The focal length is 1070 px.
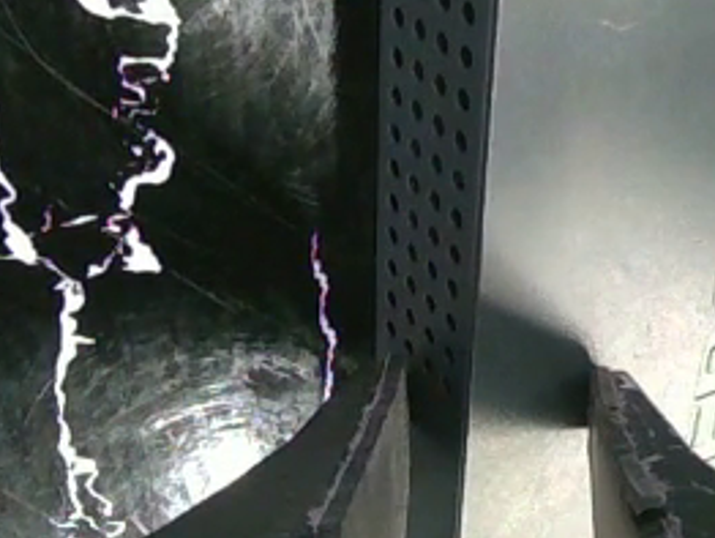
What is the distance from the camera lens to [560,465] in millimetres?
152

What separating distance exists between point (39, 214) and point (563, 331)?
65 millimetres

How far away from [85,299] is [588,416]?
0.07m

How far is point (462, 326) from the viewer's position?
134 millimetres

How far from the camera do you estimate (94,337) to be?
0.445 ft

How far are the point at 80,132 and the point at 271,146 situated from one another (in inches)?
0.90

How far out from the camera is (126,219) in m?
0.13

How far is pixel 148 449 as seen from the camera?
0.484 ft

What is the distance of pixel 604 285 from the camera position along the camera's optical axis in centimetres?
13.8

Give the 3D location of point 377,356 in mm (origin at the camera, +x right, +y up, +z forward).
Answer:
(3, -13, 156)

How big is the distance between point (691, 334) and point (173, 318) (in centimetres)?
7.3

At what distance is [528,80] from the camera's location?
0.379ft

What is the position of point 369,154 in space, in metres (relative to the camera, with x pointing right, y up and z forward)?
(0.002, 0.015, 0.141)

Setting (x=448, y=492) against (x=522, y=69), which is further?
(x=448, y=492)

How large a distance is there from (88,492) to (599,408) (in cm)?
6.8

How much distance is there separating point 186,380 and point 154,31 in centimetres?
4.7

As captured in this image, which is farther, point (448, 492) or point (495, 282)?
point (448, 492)

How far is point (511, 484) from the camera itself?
5.88 inches

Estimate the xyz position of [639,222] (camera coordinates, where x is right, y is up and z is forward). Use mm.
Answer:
(37, 6, 135)

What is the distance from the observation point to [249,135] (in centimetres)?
13.2
